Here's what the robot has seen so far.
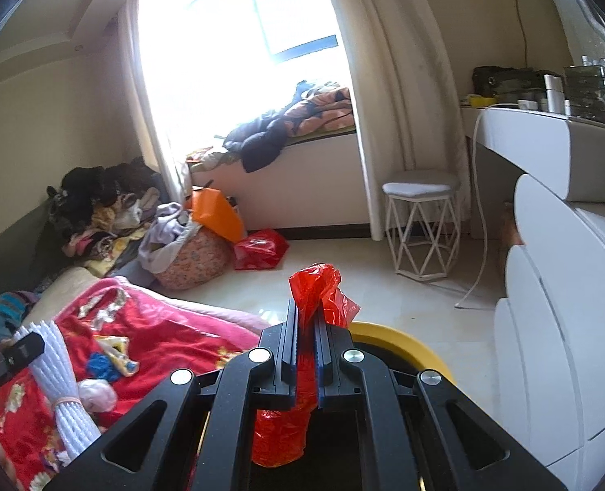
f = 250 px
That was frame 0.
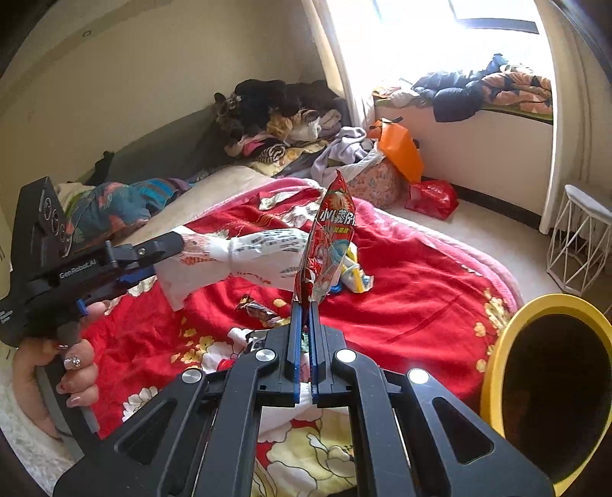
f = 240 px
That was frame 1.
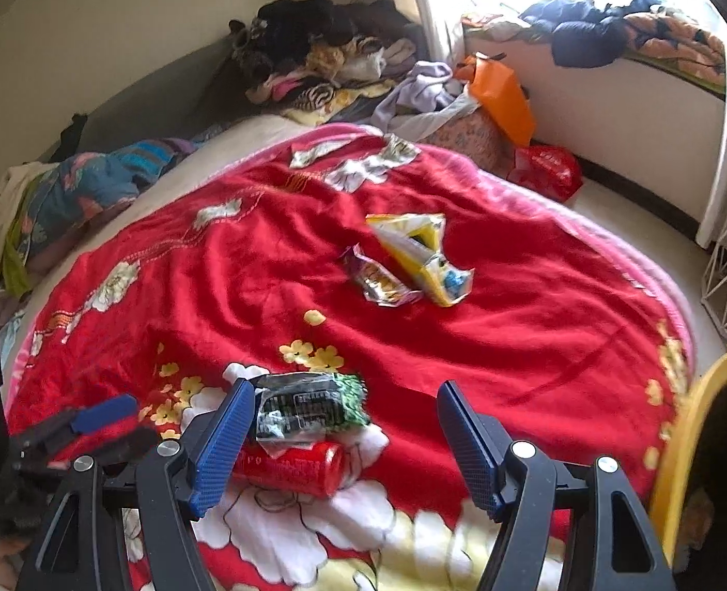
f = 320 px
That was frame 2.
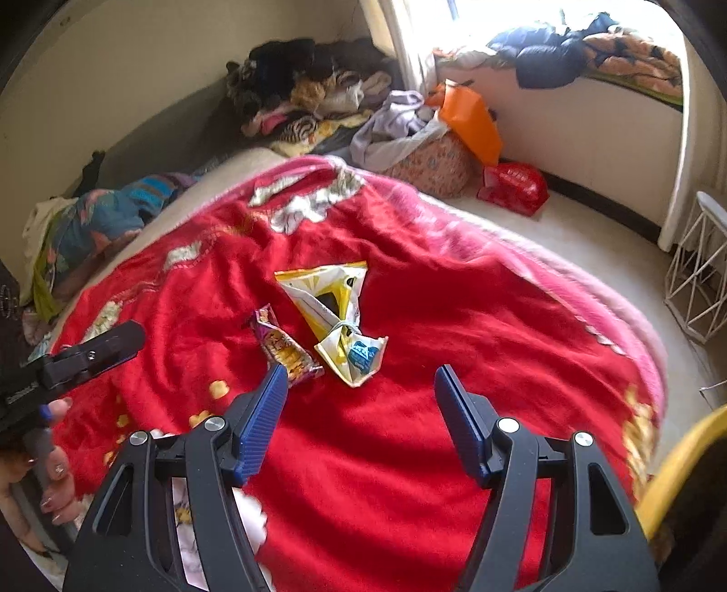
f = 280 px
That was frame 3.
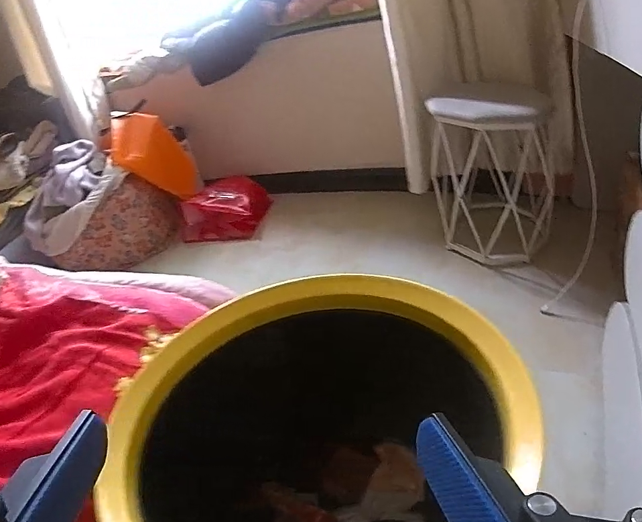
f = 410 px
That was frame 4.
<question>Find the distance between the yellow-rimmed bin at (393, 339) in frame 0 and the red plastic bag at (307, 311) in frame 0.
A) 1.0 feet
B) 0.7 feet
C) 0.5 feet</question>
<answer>B) 0.7 feet</answer>
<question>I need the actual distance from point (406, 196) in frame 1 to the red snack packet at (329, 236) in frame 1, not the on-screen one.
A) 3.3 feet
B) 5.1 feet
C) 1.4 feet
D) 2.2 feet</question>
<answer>B) 5.1 feet</answer>
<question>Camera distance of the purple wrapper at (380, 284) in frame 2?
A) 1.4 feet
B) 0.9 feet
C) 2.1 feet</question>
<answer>B) 0.9 feet</answer>
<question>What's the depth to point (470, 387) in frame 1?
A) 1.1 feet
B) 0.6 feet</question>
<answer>B) 0.6 feet</answer>
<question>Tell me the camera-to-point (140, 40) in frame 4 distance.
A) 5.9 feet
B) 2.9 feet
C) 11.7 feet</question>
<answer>A) 5.9 feet</answer>
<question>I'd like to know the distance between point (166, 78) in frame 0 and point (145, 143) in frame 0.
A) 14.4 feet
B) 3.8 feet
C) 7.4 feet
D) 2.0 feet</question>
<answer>D) 2.0 feet</answer>
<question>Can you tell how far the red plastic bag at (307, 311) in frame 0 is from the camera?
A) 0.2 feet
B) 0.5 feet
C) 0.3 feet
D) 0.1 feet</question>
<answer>C) 0.3 feet</answer>
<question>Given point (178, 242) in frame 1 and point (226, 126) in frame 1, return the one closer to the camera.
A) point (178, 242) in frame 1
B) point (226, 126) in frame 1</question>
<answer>A) point (178, 242) in frame 1</answer>
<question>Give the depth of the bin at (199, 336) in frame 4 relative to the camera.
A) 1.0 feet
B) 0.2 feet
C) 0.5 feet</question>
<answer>A) 1.0 feet</answer>
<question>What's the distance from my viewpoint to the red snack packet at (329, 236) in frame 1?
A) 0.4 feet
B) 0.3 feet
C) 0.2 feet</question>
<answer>A) 0.4 feet</answer>
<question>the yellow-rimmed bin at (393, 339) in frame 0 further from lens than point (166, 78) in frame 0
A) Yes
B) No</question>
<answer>B) No</answer>
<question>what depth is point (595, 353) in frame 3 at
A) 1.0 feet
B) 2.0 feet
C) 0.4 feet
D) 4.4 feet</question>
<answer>C) 0.4 feet</answer>
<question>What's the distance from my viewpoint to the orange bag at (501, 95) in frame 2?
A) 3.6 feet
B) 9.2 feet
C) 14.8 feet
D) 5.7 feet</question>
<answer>A) 3.6 feet</answer>
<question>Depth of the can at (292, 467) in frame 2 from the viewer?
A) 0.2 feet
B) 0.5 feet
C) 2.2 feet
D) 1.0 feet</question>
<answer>B) 0.5 feet</answer>
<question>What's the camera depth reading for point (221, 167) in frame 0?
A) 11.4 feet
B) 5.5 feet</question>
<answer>B) 5.5 feet</answer>
